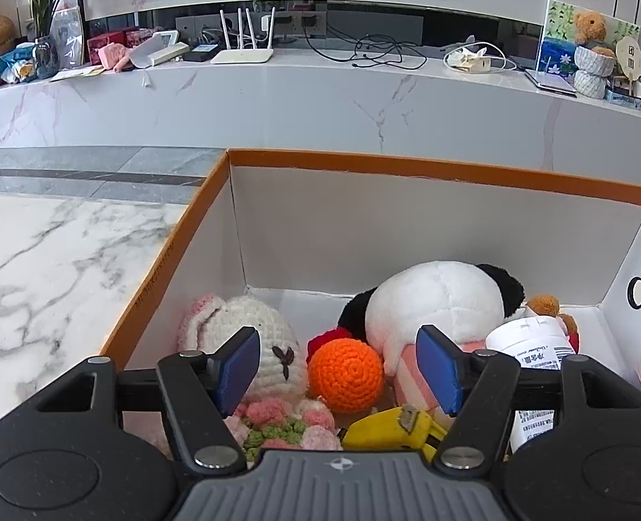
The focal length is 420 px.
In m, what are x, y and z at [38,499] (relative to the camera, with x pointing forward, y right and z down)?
(0.045, -0.043, 0.036)

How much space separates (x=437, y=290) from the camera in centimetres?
21.4

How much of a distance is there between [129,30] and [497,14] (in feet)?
4.587

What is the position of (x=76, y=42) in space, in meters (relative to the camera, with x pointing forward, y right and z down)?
(1.357, -1.037, -0.884)

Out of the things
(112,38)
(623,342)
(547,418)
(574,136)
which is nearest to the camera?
(547,418)

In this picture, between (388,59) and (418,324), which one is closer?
(418,324)

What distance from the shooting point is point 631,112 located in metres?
1.035

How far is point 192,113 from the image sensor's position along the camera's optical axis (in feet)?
4.311

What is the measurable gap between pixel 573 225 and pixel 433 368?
0.618 ft

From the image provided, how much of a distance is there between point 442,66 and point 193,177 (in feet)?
2.839

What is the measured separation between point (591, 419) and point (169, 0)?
170.0cm

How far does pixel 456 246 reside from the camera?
26.1cm

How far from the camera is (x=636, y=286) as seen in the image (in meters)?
0.238

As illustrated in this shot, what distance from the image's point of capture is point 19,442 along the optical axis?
5.6 cm

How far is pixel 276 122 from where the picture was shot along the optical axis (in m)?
1.292

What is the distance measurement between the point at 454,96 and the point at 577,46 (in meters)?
0.512

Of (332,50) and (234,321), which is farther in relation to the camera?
(332,50)

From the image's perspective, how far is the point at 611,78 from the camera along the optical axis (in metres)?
1.067

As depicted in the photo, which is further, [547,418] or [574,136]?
[574,136]

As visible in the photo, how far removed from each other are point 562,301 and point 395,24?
131.8 centimetres

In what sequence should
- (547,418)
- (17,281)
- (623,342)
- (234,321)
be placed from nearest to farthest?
(547,418) < (234,321) < (623,342) < (17,281)

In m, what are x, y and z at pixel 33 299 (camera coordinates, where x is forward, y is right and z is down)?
(0.298, -0.246, 0.037)

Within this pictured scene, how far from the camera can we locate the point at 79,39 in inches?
53.53
